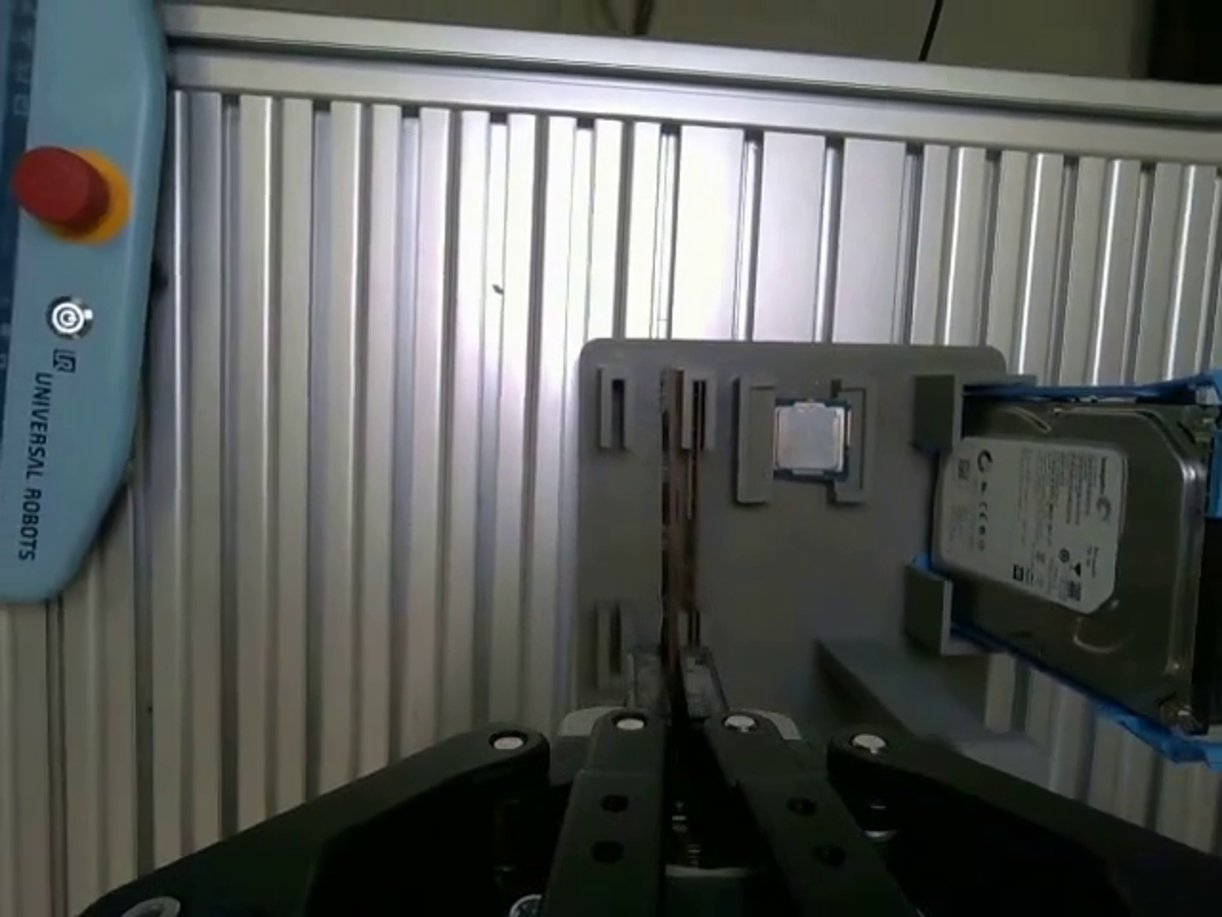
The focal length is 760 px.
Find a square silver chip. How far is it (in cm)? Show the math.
Position in the image: (812, 428)
Opposite edges: (810, 474), (813, 401)
Apparent size = √((813 − 810)² + (474 − 401)²) = 73 px
Real size ≈ 3.3 cm
Distance from the camera = focal length × real size / apparent size = 760 × 3.3 / 73 = 34.4 cm
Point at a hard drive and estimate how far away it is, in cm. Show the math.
Position in the image: (1075, 533)
Opposite edges: (1076, 400), (1076, 682)
Apparent size = 682 − 400 = 282 px
Real size ≈ 9.9 cm
Distance from the camera = focal length × real size / apparent size = 760 × 9.9 / 282 = 26.7 cm
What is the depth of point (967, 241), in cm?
35.7
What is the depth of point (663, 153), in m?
0.346
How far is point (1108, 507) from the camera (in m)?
0.246
